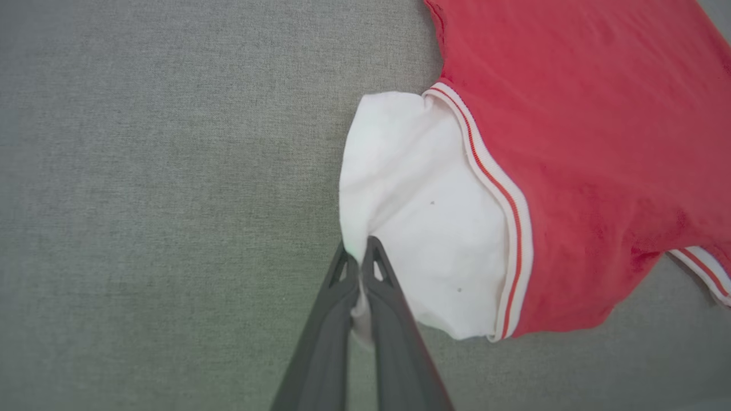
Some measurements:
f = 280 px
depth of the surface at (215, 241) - 15 centimeters.
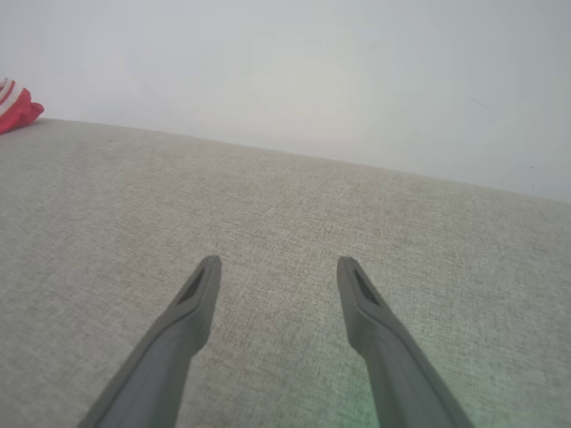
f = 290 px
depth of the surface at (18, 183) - 22 centimeters.
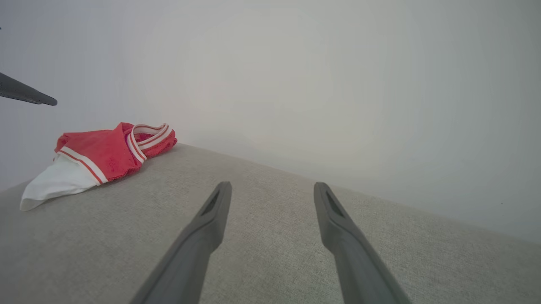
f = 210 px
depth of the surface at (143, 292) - 5 centimeters.
